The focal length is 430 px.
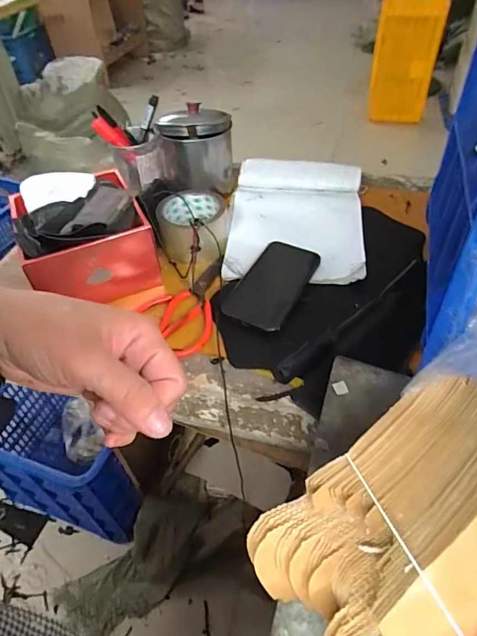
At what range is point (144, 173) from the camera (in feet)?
2.424

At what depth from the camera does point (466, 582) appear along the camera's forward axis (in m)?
0.233

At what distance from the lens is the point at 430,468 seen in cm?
27.7

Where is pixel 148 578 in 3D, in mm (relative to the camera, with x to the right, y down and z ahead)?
(-198, 572, 945)

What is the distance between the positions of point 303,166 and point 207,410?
0.457m

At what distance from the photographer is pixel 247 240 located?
618mm

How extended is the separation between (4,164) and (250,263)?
2452 millimetres

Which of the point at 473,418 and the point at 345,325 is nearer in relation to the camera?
the point at 473,418

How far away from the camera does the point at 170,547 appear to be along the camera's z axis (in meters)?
0.885

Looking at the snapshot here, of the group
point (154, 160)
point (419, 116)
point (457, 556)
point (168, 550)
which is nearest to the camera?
point (457, 556)

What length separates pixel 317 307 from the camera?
53.7 cm

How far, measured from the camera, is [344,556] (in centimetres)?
26.7

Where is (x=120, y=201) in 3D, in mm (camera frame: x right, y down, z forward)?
(-144, -142, 526)

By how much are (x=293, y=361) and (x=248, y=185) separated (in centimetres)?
36.1

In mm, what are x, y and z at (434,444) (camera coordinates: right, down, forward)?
(131, 84, 287)

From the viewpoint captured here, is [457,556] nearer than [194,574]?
Yes

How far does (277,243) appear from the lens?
603 millimetres

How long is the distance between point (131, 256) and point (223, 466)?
0.503m

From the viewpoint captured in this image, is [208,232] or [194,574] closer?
[208,232]

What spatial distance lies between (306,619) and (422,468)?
0.410 feet

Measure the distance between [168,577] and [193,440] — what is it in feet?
0.918

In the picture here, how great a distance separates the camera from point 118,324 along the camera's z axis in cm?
23.5

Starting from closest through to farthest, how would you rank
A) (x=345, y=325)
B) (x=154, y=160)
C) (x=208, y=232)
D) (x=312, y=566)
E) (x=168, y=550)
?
(x=312, y=566)
(x=345, y=325)
(x=208, y=232)
(x=154, y=160)
(x=168, y=550)
